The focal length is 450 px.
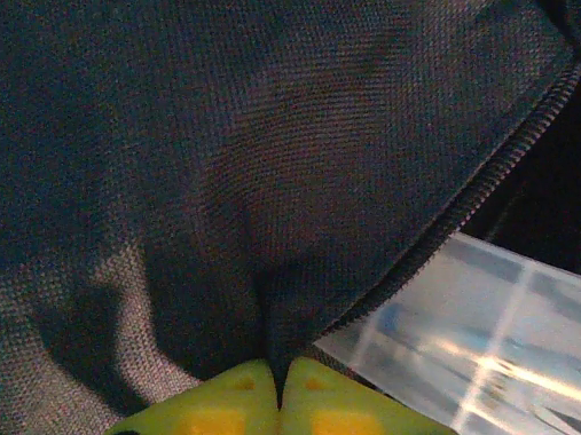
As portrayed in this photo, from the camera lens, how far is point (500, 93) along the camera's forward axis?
0.09 meters

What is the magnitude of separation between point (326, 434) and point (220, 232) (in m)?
0.04

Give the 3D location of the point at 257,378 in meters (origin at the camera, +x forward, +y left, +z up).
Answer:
(0.080, 0.006, -0.029)

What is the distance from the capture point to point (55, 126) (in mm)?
89

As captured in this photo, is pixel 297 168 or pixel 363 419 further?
pixel 297 168

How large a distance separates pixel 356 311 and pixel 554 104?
0.189 ft

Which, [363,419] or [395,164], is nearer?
[363,419]

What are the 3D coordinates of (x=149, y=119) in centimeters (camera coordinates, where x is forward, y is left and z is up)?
(8.7, 2.8, 1.9)

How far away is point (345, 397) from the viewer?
0.07m

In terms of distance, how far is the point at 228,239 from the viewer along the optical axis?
0.09 m

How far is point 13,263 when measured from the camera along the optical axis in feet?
0.28

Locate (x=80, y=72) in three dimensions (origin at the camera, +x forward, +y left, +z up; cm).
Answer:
(8.8, 4.2, 2.9)

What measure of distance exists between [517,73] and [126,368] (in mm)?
102

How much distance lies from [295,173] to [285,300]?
27mm

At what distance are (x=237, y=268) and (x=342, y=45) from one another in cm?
5.0

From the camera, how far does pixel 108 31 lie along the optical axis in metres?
0.09

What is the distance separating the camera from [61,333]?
0.09 meters

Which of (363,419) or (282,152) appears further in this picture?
(282,152)

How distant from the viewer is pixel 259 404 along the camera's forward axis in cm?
7.1

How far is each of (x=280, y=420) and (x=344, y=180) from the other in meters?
0.05

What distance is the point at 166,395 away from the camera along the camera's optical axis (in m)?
0.10
